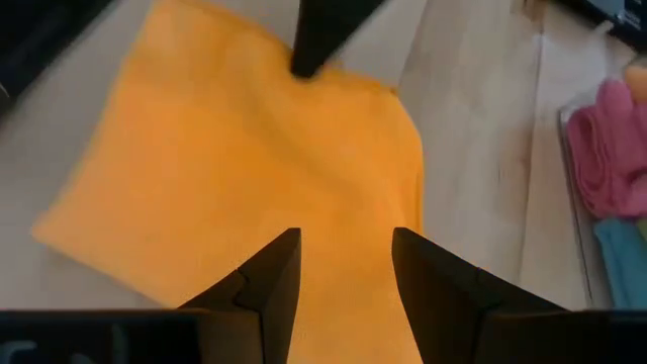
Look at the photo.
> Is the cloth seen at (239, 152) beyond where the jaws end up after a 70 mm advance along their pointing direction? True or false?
true
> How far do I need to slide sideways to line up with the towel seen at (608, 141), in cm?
It's 22.3 cm right.
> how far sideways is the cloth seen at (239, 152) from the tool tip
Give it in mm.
It comes to 57 mm left.
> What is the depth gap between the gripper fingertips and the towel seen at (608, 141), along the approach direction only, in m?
Around 0.166 m to go.
